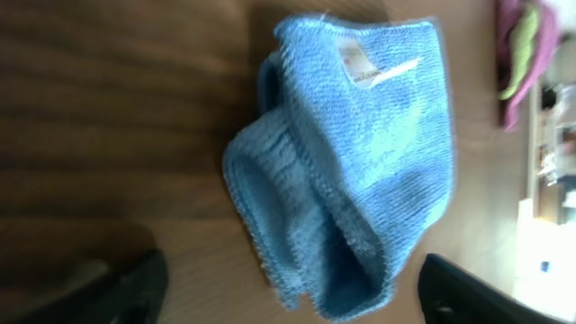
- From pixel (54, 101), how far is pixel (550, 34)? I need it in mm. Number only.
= 673
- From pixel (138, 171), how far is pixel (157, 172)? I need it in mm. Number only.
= 6
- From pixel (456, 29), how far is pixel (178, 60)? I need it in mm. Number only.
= 358
